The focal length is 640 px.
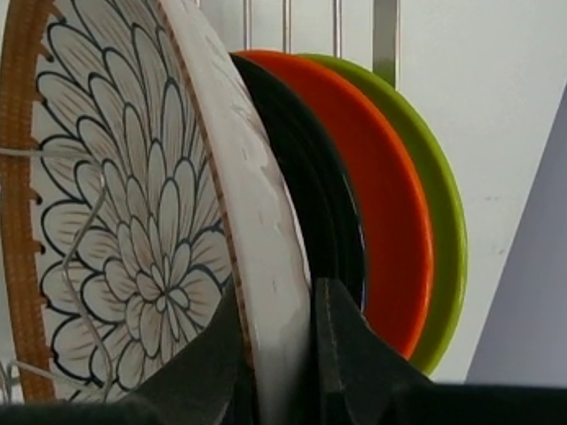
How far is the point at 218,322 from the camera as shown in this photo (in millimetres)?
112

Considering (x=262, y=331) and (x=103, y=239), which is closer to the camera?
(x=262, y=331)

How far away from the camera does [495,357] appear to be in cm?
51.9

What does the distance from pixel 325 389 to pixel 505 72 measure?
1.444ft

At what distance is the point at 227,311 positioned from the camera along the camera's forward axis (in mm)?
116

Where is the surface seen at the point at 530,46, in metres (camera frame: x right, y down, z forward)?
(0.191, -0.128, 0.489)

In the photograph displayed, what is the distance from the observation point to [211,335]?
10.5 centimetres

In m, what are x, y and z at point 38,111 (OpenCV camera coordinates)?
(-0.088, -0.036, 0.230)

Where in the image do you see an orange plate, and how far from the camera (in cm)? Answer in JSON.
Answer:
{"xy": [379, 201], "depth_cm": 20.6}

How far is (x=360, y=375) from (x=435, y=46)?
37.3cm

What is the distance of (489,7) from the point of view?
0.454m

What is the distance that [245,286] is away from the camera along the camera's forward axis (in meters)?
0.101

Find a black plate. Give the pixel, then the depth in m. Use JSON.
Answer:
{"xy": [316, 201], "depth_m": 0.192}

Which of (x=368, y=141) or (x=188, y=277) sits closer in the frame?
(x=188, y=277)

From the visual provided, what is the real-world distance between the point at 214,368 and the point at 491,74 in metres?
0.423

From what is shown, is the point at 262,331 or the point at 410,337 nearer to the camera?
the point at 262,331

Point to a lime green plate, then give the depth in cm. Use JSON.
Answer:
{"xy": [446, 211], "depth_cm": 20.9}

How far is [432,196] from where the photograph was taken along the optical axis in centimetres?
21.0

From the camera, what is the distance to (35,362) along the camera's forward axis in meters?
0.248

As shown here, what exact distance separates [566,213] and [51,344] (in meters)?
0.430
